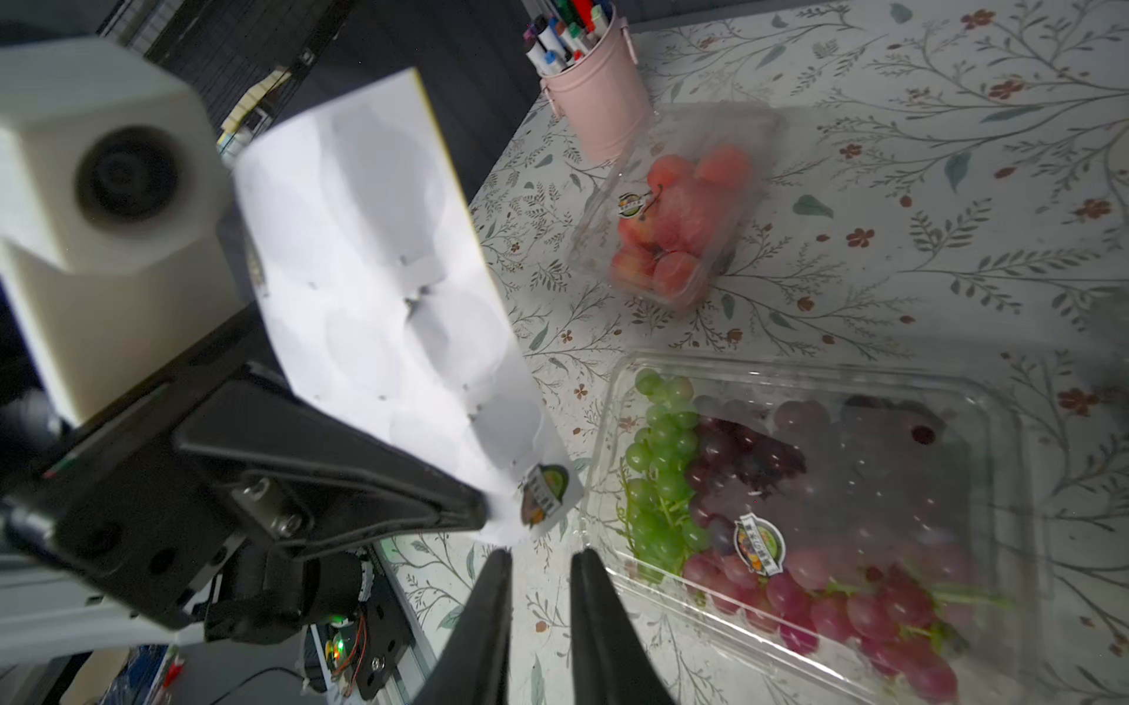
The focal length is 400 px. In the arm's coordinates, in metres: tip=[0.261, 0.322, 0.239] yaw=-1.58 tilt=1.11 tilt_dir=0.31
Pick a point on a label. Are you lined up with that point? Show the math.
Label: at (758, 539)
Where the gripper would land if it went straight down: (718, 595)
Error right in the picture ≈ 0.034 m
Error up in the picture ≈ 0.019 m
Picture right, in the arm's axes = (cos(yaw), sin(yaw)) = (cos(-1.58), sin(-1.58)) = (-0.009, -1.000)
Picture up, in the arm's axes = (-sin(yaw), cos(yaw)) = (1.000, -0.009)
Move = error right · picture right + error up · picture up = 0.034 · (-0.009, -1.000) + 0.019 · (1.000, -0.009) = (0.019, -0.034) m
New position = tip + move = (0.261, 0.322) + (0.019, -0.034) = (0.280, 0.288) m
Length of the move = √(0.019² + (-0.034)²) = 0.039 m
Lined up (within 0.02 m)? 0.039 ≥ 0.02, so no
